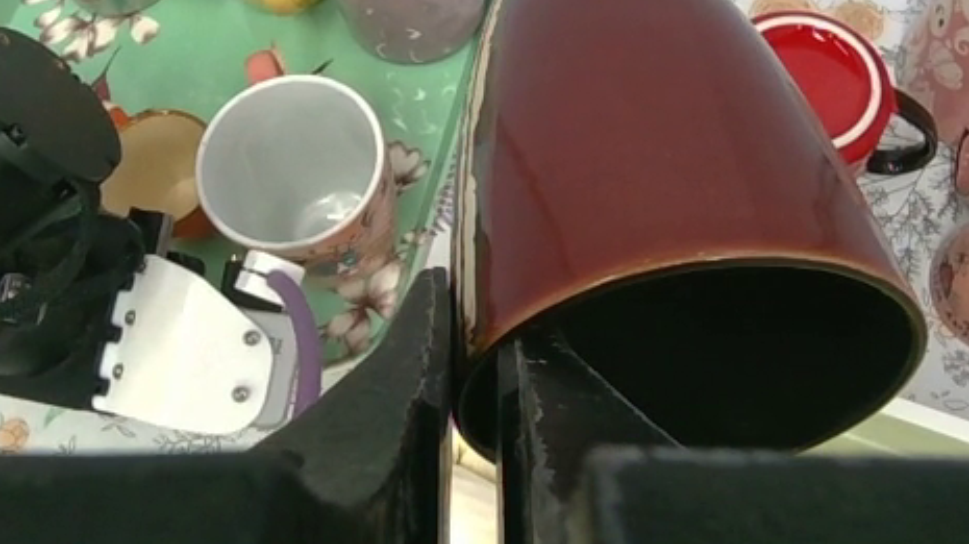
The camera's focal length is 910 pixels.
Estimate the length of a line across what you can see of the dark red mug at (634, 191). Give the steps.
Real span ≈ 5.5 cm
Endpoints: (461, 195), (857, 187)
Apparent span = sqrt((857 - 461)^2 + (195 - 187)^2) = 396 px
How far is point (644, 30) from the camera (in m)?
0.138
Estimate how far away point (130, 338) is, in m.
0.336
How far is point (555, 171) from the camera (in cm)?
12.1
